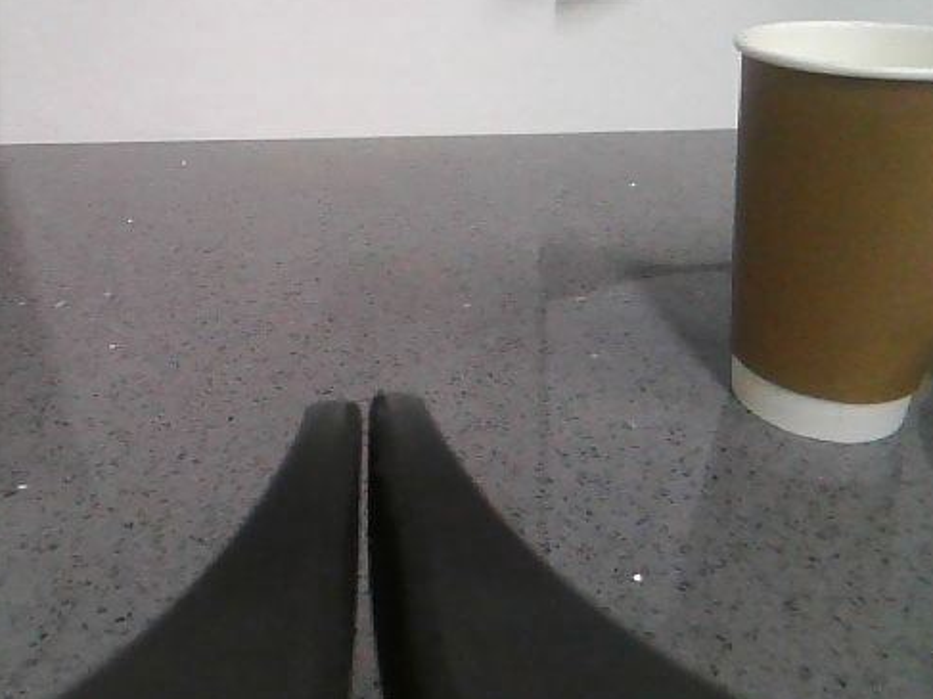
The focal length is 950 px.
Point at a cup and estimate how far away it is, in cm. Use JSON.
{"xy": [849, 226], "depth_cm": 29.1}
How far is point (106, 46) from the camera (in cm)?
64.1
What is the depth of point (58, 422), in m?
0.312
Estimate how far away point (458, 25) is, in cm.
65.0
